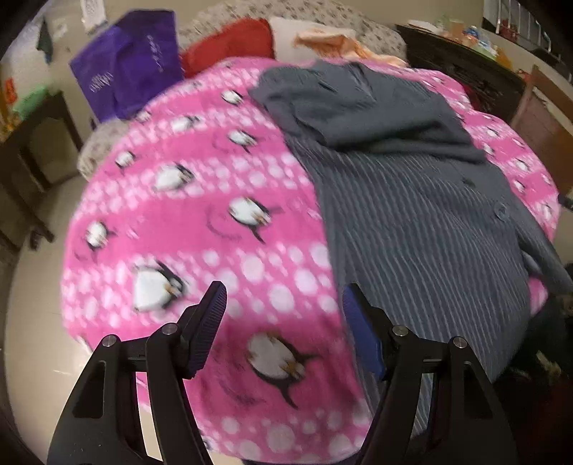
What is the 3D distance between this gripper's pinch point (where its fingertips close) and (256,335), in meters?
0.05

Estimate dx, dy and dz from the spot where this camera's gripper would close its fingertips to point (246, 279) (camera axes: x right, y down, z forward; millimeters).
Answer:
(-29, 3, 47)

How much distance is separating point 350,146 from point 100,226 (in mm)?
320

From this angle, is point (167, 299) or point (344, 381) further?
point (167, 299)

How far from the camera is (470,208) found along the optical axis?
192 millimetres

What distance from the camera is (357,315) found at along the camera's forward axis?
9.1 cm

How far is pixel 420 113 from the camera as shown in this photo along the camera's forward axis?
0.832 feet

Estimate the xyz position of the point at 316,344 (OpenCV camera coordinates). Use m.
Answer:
(0.024, 0.082, 0.148)

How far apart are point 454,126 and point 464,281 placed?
1.040 ft

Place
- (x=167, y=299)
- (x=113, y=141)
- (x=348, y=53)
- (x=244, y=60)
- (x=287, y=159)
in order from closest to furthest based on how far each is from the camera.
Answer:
(x=167, y=299) → (x=287, y=159) → (x=244, y=60) → (x=113, y=141) → (x=348, y=53)

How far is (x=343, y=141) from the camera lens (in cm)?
23.2

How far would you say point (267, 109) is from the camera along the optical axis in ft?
1.01

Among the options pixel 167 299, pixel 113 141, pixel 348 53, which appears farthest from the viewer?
pixel 348 53

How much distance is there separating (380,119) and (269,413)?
33.5 centimetres

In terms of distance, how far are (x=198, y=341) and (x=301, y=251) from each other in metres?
0.13

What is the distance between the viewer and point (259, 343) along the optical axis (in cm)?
14.7

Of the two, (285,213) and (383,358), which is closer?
(383,358)

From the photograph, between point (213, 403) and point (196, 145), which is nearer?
point (213, 403)

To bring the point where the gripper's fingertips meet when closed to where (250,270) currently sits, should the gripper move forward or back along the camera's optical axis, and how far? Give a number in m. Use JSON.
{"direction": "forward", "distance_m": 0.051}

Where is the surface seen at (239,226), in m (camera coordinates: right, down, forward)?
(-0.041, -0.007, 0.206)

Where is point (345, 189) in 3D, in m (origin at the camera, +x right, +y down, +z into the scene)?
(0.064, -0.045, 0.218)

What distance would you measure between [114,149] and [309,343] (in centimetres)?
42.2

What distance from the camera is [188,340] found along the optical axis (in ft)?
0.23

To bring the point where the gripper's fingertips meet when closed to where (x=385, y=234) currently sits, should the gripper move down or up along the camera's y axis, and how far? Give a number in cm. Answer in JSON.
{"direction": "up", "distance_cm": 3.4}

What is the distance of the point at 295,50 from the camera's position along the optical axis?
66.2 centimetres

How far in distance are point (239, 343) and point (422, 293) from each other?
15.5 centimetres

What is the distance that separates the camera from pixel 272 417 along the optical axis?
0.369 feet
